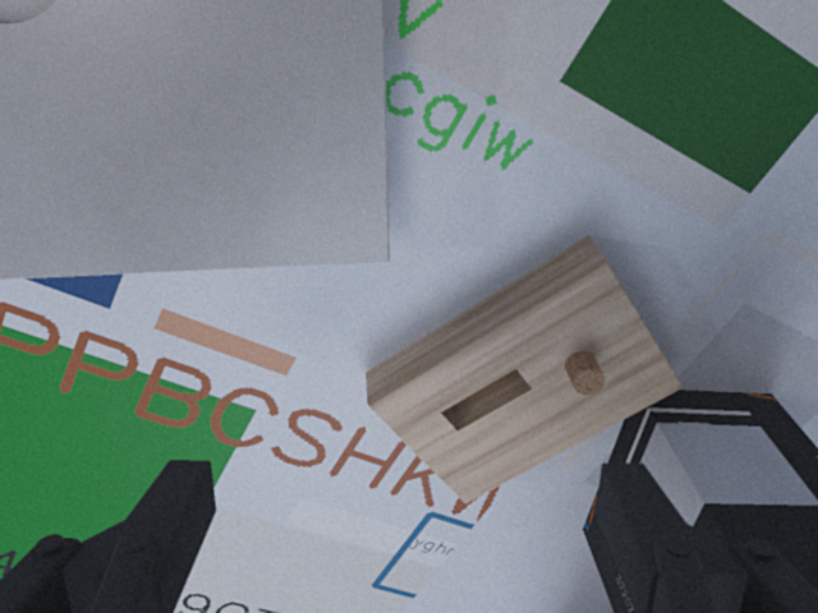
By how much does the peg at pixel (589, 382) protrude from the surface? 0.4 in.
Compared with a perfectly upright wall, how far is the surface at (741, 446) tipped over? 0 deg.
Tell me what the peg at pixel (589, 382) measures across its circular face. 0.4 in.
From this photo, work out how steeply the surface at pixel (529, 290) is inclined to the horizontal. 90 deg.
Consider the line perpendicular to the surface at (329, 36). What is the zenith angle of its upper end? 0 deg.
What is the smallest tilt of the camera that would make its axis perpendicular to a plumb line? 58 deg.
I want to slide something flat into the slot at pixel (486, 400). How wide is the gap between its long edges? 0.4 in.
